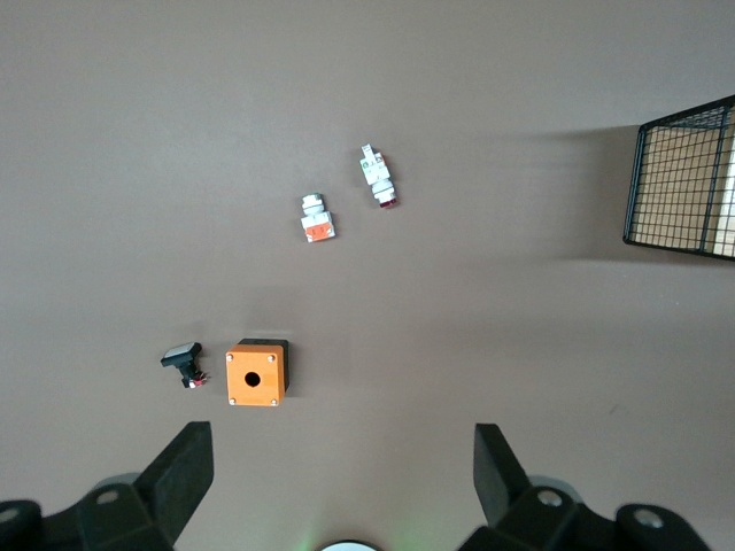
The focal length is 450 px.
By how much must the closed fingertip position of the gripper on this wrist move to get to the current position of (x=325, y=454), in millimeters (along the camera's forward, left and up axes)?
(525, 60, -207)

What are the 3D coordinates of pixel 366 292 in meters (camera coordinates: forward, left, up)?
(0.641, 0.006, -0.017)

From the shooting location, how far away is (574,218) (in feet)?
1.995

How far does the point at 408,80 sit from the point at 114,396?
643mm

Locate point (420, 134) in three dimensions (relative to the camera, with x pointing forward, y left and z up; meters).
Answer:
(0.600, -0.067, 0.196)

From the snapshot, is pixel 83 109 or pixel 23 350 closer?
pixel 83 109

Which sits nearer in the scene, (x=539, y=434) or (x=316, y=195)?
(x=316, y=195)

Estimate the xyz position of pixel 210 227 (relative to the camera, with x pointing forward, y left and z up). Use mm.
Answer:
(637, 230, 75)

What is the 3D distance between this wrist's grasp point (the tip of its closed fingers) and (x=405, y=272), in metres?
0.479

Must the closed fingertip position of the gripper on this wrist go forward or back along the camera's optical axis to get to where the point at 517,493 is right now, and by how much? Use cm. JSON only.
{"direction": "back", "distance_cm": 5.1}

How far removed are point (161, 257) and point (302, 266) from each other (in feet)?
0.686

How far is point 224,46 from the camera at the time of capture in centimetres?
59.2

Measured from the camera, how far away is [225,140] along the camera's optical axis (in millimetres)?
614

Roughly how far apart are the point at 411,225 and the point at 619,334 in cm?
33.6

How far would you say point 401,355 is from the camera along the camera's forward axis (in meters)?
0.655

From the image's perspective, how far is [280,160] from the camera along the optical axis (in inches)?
24.20

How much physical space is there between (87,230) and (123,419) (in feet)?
0.981

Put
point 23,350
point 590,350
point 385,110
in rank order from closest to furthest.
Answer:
point 385,110, point 590,350, point 23,350

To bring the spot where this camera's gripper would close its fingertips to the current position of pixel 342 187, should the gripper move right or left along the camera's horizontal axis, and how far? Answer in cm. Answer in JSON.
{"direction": "left", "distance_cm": 2.9}

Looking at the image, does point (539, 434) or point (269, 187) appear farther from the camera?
point (539, 434)

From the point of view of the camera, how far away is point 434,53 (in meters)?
0.580

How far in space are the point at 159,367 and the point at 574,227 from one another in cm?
64.3

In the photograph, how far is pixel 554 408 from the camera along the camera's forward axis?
65.7 cm

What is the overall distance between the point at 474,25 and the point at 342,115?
205 millimetres

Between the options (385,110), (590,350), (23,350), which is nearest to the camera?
(385,110)

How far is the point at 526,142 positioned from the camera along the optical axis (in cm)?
59.4

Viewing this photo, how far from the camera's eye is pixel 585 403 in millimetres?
653
